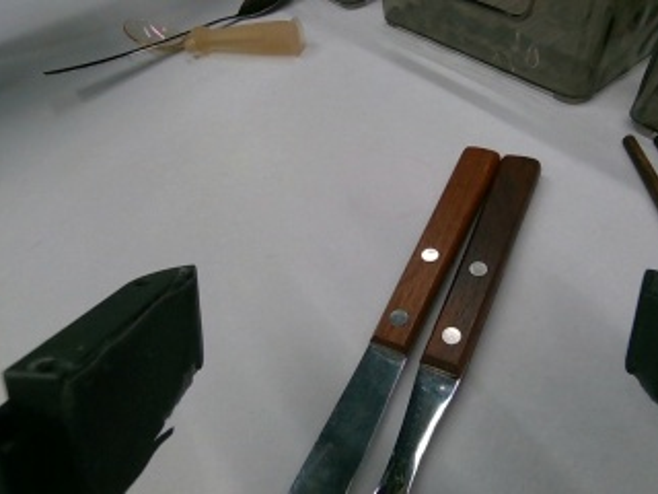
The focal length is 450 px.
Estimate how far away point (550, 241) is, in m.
0.16
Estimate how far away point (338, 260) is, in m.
0.17
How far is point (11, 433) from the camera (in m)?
0.05
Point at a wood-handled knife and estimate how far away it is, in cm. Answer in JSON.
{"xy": [451, 344], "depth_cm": 13.4}
